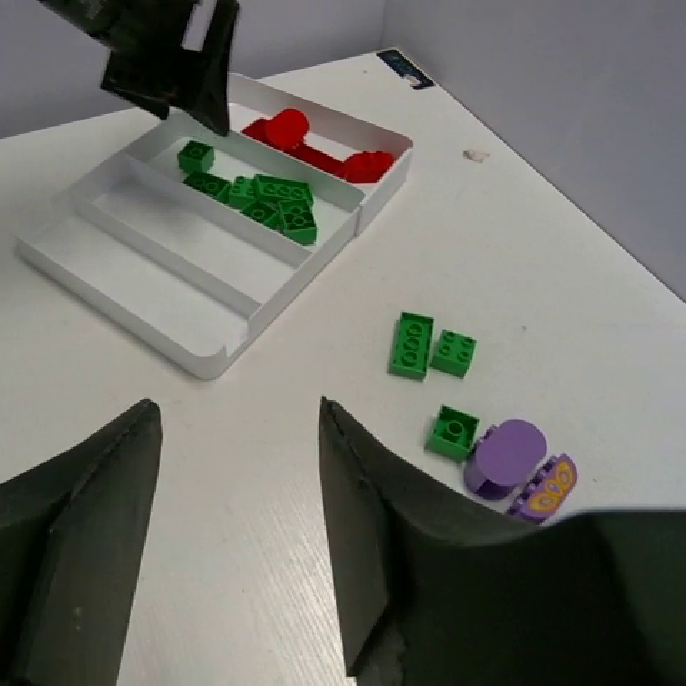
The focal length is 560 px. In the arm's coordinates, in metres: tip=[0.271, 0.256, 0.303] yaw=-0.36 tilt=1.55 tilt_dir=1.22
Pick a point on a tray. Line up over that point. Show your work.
Tray: pixel (170, 263)
Going straight down, the gripper lands at: (248, 637)
Gap right in the image ≈ -0.086 m
Gap up in the image ≈ 0.334 m
Image right, in the arm's axes = (cos(yaw), sin(yaw)) = (cos(-0.36), sin(-0.36)) = (0.936, -0.352)
Image up, in the arm's axes = (-sin(yaw), cos(yaw)) = (0.352, 0.936)
Move = gap right × image right + gap up × image up = -0.086 × (0.936, -0.352) + 0.334 × (0.352, 0.936) = (0.037, 0.343) m
Target = tip + move = (0.271, 0.256) + (0.037, 0.343) = (0.308, 0.599) m
Length of the move = √(0.037² + 0.343²) = 0.345 m
Lined up before the move (within 0.02 m)? 0.345 ≥ 0.02, so no
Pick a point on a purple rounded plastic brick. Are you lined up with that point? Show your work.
Purple rounded plastic brick: pixel (510, 449)
Going straight down, the gripper lands at: (248, 637)
Gap right in the image ≈ 0.196 m
Gap up in the image ≈ 0.124 m
Image right, in the arm's axes = (cos(yaw), sin(yaw)) = (cos(-0.36), sin(-0.36)) = (0.936, -0.352)
Image up, in the arm's axes = (-sin(yaw), cos(yaw)) = (0.352, 0.936)
Move = gap right × image right + gap up × image up = 0.196 × (0.936, -0.352) + 0.124 × (0.352, 0.936) = (0.227, 0.047) m
Target = tip + move = (0.271, 0.256) + (0.227, 0.047) = (0.498, 0.303) m
Length of the move = √(0.227² + 0.047²) = 0.232 m
Lined up (within 0.02 m)? 0.232 ≥ 0.02, so no
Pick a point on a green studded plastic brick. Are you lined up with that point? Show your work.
Green studded plastic brick: pixel (453, 353)
Going straight down, the gripper lands at: (248, 637)
Gap right in the image ≈ 0.173 m
Gap up in the image ≈ 0.221 m
Image right, in the arm's axes = (cos(yaw), sin(yaw)) = (cos(-0.36), sin(-0.36)) = (0.936, -0.352)
Image up, in the arm's axes = (-sin(yaw), cos(yaw)) = (0.352, 0.936)
Move = gap right × image right + gap up × image up = 0.173 × (0.936, -0.352) + 0.221 × (0.352, 0.936) = (0.240, 0.146) m
Target = tip + move = (0.271, 0.256) + (0.240, 0.146) = (0.511, 0.402) m
Length of the move = √(0.240² + 0.146²) = 0.281 m
Lined up (within 0.02 m)? 0.281 ≥ 0.02, so no
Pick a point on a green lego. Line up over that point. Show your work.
Green lego: pixel (415, 327)
Going straight down, the gripper lands at: (248, 637)
Gap right in the image ≈ 0.148 m
Gap up in the image ≈ 0.258 m
Image right, in the arm's axes = (cos(yaw), sin(yaw)) = (cos(-0.36), sin(-0.36)) = (0.936, -0.352)
Image up, in the arm's axes = (-sin(yaw), cos(yaw)) = (0.352, 0.936)
Move = gap right × image right + gap up × image up = 0.148 × (0.936, -0.352) + 0.258 × (0.352, 0.936) = (0.229, 0.189) m
Target = tip + move = (0.271, 0.256) + (0.229, 0.189) = (0.500, 0.445) m
Length of the move = √(0.229² + 0.189²) = 0.297 m
Lined up before the move (within 0.02 m)? 0.297 ≥ 0.02, so no
